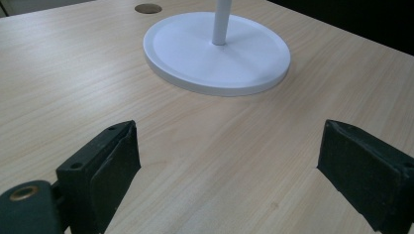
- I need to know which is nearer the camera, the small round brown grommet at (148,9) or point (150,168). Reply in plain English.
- Point (150,168) sits closer.
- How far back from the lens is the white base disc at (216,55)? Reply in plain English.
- I'd estimate 11.1 in.
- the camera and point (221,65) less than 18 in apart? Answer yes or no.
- yes
